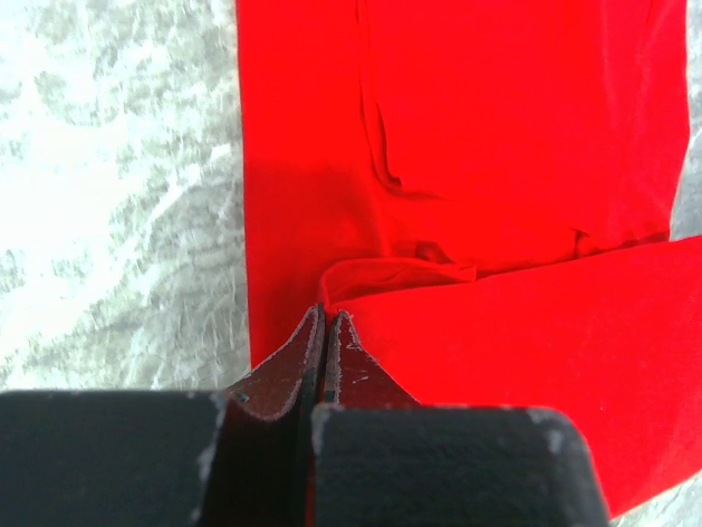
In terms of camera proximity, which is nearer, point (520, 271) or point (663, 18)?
point (520, 271)

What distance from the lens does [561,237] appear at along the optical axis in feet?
0.816

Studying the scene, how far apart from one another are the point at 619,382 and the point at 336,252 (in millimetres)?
194

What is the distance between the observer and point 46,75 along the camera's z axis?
0.497ft

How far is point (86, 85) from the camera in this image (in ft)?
0.514

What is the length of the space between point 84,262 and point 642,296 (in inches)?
11.64

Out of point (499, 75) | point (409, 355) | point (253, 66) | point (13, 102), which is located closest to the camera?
point (13, 102)

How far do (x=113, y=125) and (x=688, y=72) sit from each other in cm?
35.7

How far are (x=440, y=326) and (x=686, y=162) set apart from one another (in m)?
0.241

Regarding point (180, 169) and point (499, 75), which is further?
point (499, 75)

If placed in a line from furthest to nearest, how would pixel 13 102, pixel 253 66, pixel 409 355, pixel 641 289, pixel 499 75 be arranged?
pixel 641 289
pixel 499 75
pixel 409 355
pixel 253 66
pixel 13 102

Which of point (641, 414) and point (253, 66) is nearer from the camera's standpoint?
point (253, 66)

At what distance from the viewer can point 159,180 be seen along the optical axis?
16.9 cm

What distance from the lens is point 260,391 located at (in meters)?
0.079

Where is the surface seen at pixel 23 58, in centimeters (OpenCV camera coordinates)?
(-11.2, -7.0, 14.9)

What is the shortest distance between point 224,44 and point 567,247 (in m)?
0.207

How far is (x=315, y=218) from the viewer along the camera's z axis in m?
0.191

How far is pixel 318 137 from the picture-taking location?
189 mm

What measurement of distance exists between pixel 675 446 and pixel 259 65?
33.3 centimetres

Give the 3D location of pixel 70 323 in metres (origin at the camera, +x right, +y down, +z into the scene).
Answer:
(-0.105, 0.022, 0.161)

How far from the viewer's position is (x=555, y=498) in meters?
0.029

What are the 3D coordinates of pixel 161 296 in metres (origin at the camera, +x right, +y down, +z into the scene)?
(-0.076, 0.013, 0.174)

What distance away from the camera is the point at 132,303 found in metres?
0.169
